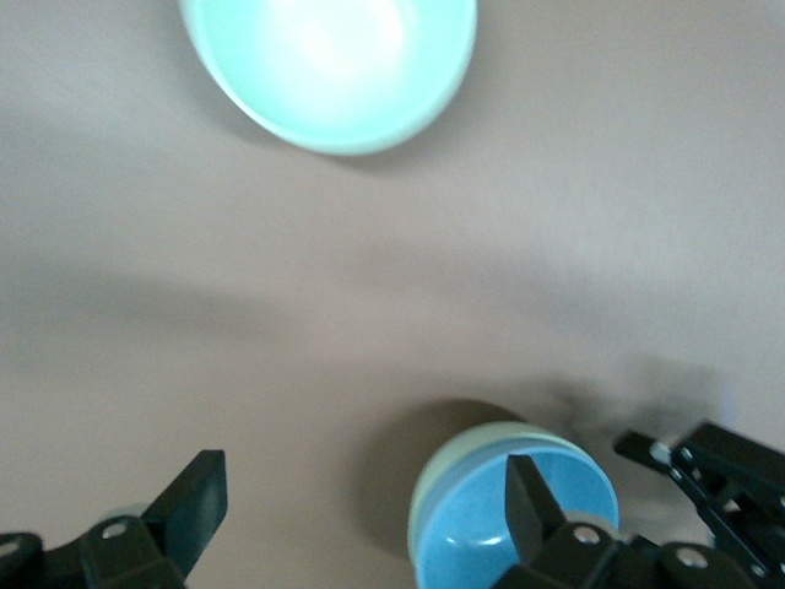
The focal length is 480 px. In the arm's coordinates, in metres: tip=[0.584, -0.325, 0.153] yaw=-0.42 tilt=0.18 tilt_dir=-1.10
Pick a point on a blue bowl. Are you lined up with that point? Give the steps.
Blue bowl: at (339, 76)
Spot straight below the gripper: (348, 347)
Error right in the image ~ 0.001 m
Error up in the image ~ 0.166 m
Image right, in the arm's axes = (cos(yaw), sin(yaw)) = (cos(-0.42), sin(-0.42)) = (0.913, -0.408)
Image up, in the arm's axes = (-sin(yaw), cos(yaw)) = (0.408, 0.913)
Move = error right * image right + error up * image up = 0.001 * (0.913, -0.408) + 0.166 * (0.408, 0.913) = (0.069, 0.151) m
Target = tip + move = (0.584, -0.325) + (0.069, 0.151) = (0.653, -0.174) m
Length of the move = sqrt(0.069**2 + 0.151**2) = 0.166 m
Lined up (within 0.02 m)? 0.166 >= 0.02, so no
